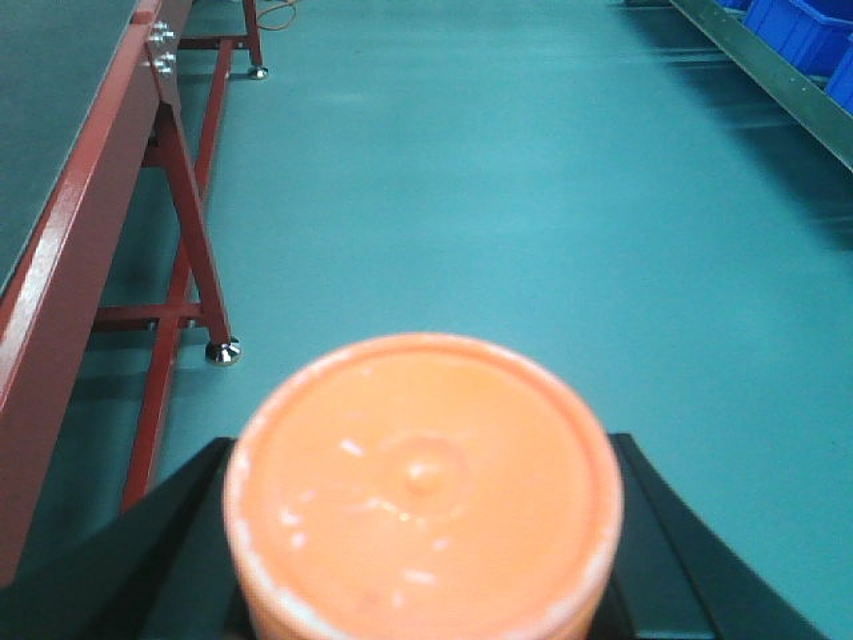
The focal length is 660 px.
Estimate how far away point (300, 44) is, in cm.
245.6
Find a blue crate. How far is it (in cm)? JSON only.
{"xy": [807, 32], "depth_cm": 178.6}
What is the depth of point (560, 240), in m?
1.799
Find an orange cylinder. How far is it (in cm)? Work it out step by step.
Location: (424, 487)
Endpoints: (225, 486), (620, 486)
Span in the image = 620 - 225 = 395 px
Real span ≈ 5.4 cm
Depth = focal length · real span / span in the image = 660 · 5.4 / 395 = 9.0 cm
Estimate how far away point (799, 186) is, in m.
2.017
